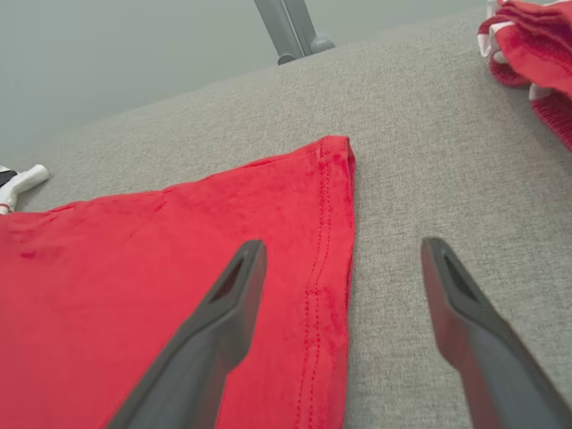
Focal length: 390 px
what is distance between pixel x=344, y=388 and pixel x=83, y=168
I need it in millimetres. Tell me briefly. The estimated distance from pixel x=83, y=168 to pixel x=344, y=388 is 296 mm.
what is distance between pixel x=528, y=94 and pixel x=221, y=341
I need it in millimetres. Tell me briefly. The estimated distance from pixel x=221, y=341 to pixel x=528, y=94 is 206 mm.
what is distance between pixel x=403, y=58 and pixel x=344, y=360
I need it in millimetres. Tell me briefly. The estimated distance from pixel x=344, y=360 to pixel x=403, y=58 is 221 mm.
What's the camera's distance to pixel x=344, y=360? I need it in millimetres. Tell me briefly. From the viewpoint of this photo, pixel x=344, y=360 is 142 mm away.
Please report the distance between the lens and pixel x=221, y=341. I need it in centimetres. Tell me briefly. From where the picture was taken, pixel x=221, y=341 is about 7.9 cm away.
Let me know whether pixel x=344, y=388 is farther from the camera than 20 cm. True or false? false
